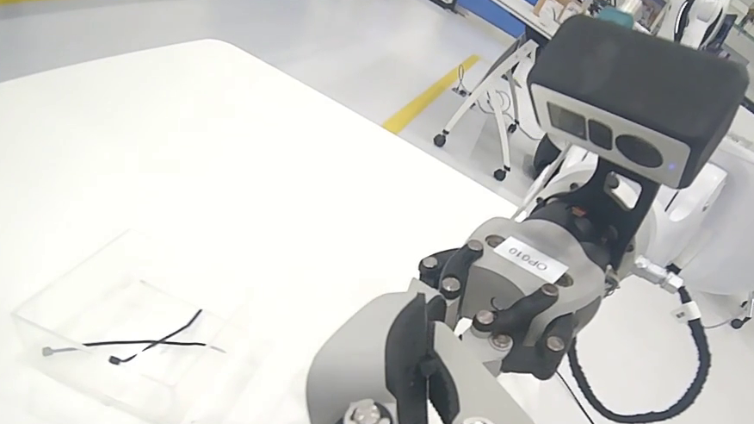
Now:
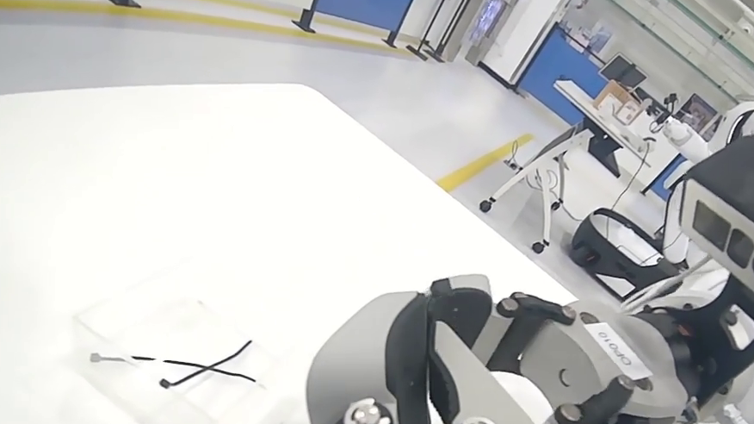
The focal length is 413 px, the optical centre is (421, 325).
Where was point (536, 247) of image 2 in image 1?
[498, 175]
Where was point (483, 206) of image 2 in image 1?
[437, 141]
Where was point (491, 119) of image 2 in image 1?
[432, 45]
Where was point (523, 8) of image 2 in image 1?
out of view
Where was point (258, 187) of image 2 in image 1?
[182, 155]
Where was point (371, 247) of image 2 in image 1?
[312, 197]
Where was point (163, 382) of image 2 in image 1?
[112, 359]
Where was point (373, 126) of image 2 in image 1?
[309, 73]
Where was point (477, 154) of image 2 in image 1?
[423, 86]
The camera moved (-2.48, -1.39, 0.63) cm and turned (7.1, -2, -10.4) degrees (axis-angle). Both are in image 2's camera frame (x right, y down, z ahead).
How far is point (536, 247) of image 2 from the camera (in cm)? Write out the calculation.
In image 1: (498, 175)
Lens distortion: small
With the camera's turn undone = (498, 175) rotated by (-7.1, 2, 10.4) degrees = (531, 246)
Parallax in x = 531 - 536 = -5 px, too small to triangulate
Depth by eye ≈ 253.4 cm
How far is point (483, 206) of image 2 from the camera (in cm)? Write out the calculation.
In image 1: (437, 141)
Lens distortion: small
With the camera's turn undone = (437, 141) rotated by (-7.1, 2, 10.4) degrees = (477, 206)
Parallax in x = 477 - 483 = -6 px, too small to triangulate
Depth by eye ≈ 258.7 cm
